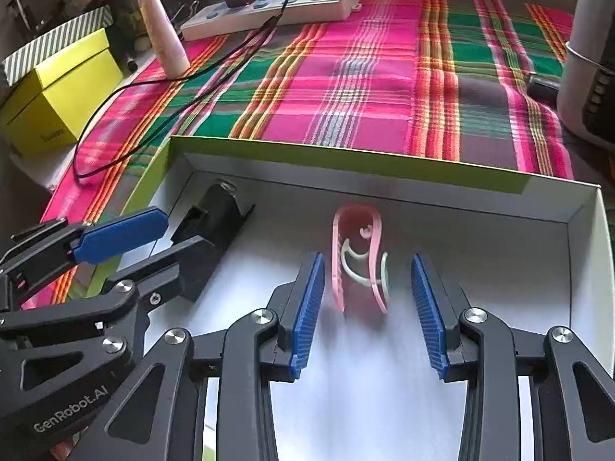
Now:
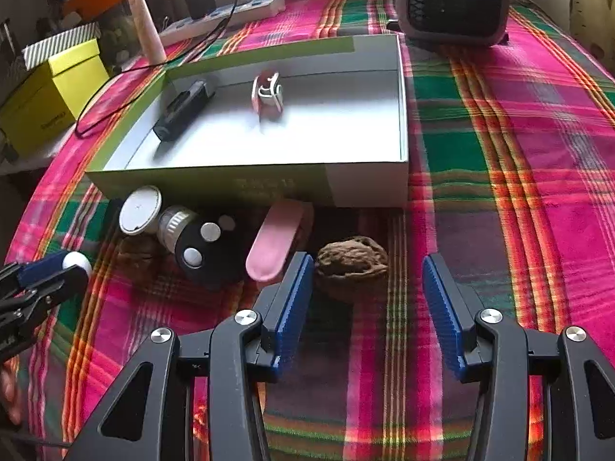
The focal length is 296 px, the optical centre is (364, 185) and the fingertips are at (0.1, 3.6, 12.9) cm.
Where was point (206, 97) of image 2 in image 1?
[240, 216]
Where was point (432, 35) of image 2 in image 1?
[605, 144]
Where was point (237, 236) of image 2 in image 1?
out of view
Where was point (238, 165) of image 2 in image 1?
out of view
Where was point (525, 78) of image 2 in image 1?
out of view
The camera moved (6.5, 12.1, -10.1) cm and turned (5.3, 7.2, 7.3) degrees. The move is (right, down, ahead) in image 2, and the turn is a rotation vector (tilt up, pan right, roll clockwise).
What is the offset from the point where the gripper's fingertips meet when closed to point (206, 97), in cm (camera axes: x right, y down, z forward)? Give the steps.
In image 1: (240, 216)
Lens distortion: too large to triangulate
Depth ≈ 23.9 cm
Right of the camera ≈ -14.7 cm
Down from the camera ≈ -8.3 cm
From the fingertips = (right, down, depth) - fingertips = (-14.7, -8.3, 23.9) - (0.1, 3.6, 12.9) = (-14.8, -11.9, 11.0) cm
Is that point where the fingertips would close? no
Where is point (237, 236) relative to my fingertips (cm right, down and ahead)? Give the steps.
In image 1: out of view, so can't triangulate
Depth ≈ 14.0 cm
Right of the camera ≈ -6.5 cm
Down from the camera ≈ 2.6 cm
From the fingertips = (right, down, depth) - fingertips = (-6.5, 2.6, 14.0) - (0.1, 3.6, 12.9) = (-6.6, -1.0, 1.1) cm
Is that point where the fingertips would close? no
